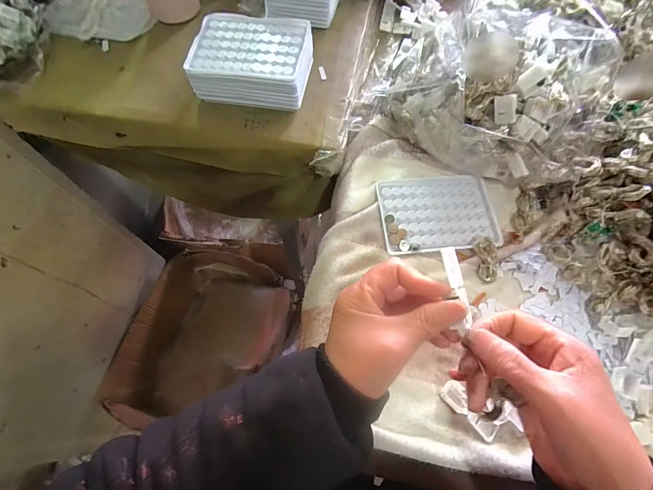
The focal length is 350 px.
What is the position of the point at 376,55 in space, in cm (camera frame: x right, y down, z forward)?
(7.6, -28.7, 53.3)

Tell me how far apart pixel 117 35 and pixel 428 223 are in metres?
0.502

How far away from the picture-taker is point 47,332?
0.575 m

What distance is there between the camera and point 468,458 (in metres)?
0.286

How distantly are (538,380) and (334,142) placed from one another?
306mm

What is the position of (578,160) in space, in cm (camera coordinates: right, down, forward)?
(27.1, -9.1, 37.5)

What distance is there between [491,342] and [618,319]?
22.3 cm

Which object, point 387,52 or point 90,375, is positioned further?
point 90,375

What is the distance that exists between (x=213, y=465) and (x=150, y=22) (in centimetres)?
56.9

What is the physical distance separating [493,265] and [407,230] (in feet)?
0.317

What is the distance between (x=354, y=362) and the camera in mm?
216

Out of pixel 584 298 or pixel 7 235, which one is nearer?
pixel 584 298

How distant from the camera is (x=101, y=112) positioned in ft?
1.409

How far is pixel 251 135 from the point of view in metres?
0.408

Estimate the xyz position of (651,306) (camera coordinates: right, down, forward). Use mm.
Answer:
(310, 59, 329)

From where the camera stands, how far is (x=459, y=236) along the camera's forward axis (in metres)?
0.382

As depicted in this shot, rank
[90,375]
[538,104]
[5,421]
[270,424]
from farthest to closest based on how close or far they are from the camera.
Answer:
[90,375], [5,421], [538,104], [270,424]

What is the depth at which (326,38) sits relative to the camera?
49.0cm

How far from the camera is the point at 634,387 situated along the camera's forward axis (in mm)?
311

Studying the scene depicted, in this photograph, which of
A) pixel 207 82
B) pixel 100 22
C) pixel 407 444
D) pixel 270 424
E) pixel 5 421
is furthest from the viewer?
pixel 5 421

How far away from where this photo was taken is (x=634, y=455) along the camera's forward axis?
0.590ft

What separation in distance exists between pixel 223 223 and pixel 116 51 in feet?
1.894

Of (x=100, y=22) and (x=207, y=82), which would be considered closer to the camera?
(x=207, y=82)
